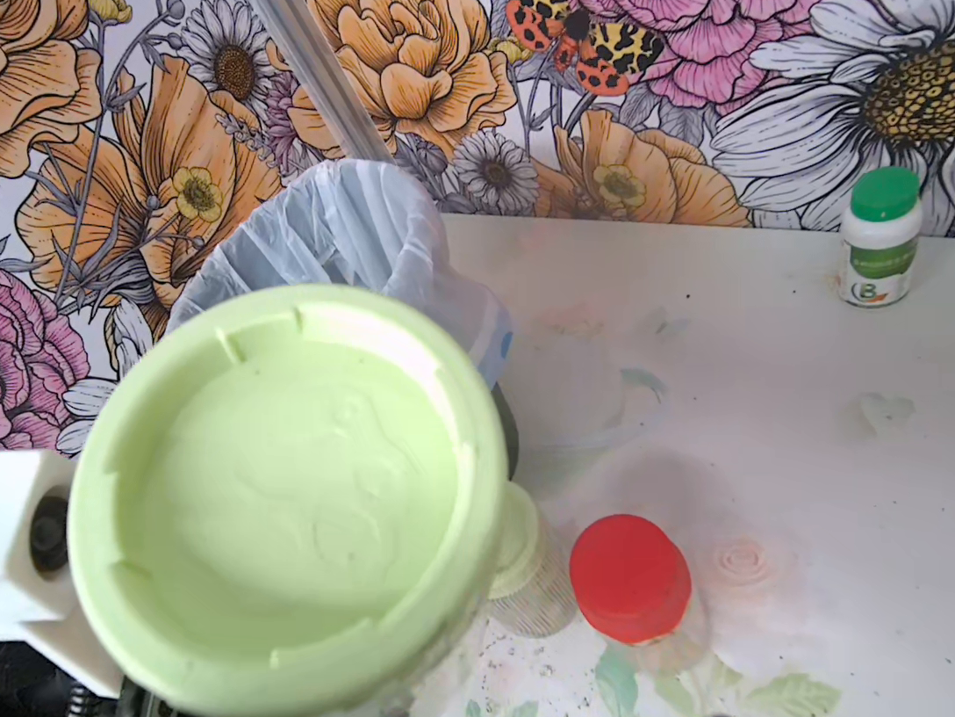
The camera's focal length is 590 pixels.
Splitting the image with a vertical line between the pale green lid at 527,553 and the green cap at 886,193, is the pale green lid at 527,553 in the right or left part?
[A] left [B] right
Answer: [A] left
If something is placed just right of the red lid at 630,575 in the picture, is it on the side of the red lid at 630,575 that faces the green cap at 886,193?
[A] yes [B] no
Answer: [A] yes
